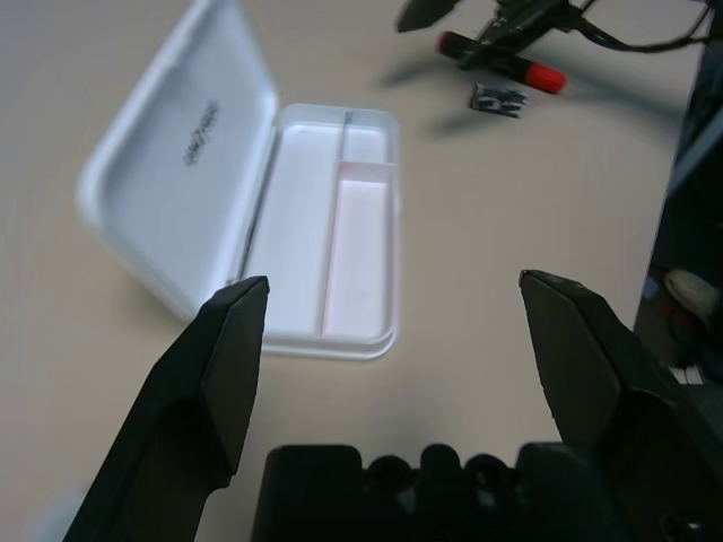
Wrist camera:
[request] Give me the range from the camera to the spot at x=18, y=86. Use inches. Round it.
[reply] That's 14 inches.
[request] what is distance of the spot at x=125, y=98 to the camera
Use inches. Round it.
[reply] Estimated at 14 inches.
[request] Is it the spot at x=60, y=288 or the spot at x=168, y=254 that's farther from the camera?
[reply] The spot at x=60, y=288 is the more distant one.
